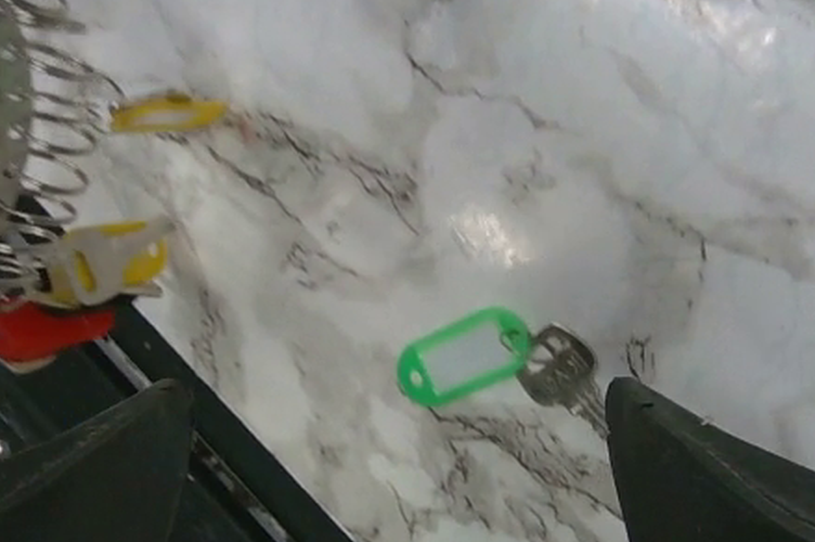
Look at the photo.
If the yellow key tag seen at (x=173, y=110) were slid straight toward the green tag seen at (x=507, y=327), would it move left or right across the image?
right
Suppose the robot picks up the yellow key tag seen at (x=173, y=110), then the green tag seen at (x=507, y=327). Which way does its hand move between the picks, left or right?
right
